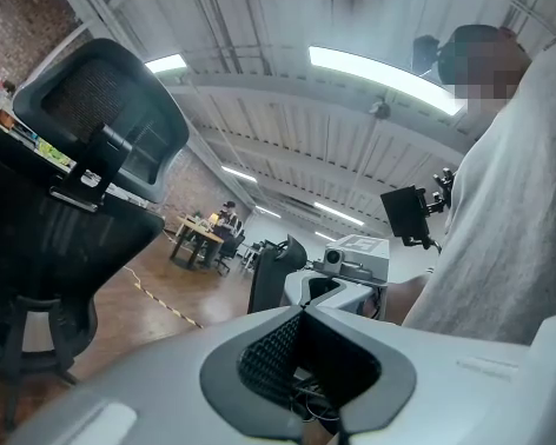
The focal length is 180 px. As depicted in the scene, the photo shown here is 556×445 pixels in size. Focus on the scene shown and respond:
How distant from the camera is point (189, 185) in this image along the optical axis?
5051 mm

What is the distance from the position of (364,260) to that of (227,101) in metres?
3.731

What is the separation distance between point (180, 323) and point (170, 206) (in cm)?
416.6

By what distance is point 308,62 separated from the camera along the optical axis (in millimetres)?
1595

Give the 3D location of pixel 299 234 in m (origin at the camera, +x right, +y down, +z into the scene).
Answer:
(0.639, 0.366, 5.191)

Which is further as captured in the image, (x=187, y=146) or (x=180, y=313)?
(x=187, y=146)

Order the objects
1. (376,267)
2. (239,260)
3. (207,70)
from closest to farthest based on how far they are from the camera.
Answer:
1. (376,267)
2. (207,70)
3. (239,260)

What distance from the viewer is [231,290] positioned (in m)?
3.236

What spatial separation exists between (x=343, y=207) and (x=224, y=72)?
161.25 inches

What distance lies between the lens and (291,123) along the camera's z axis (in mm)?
2735

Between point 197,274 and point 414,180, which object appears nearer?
point 414,180

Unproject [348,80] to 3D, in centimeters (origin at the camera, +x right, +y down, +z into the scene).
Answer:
(73.4, -158.5, 156.3)

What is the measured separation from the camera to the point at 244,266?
17.479 ft

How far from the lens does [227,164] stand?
538.7 centimetres

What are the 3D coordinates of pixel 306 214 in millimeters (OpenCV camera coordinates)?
(842, -227, 5140)

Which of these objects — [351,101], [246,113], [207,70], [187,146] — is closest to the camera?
[351,101]

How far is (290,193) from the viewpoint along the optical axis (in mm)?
5078

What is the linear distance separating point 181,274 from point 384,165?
146.46 inches

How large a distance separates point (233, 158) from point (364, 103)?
4202 millimetres

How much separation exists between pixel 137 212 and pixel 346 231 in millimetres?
5134

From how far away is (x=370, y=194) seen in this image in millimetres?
3013

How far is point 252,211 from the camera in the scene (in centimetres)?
572.2

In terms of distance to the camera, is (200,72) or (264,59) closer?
(264,59)
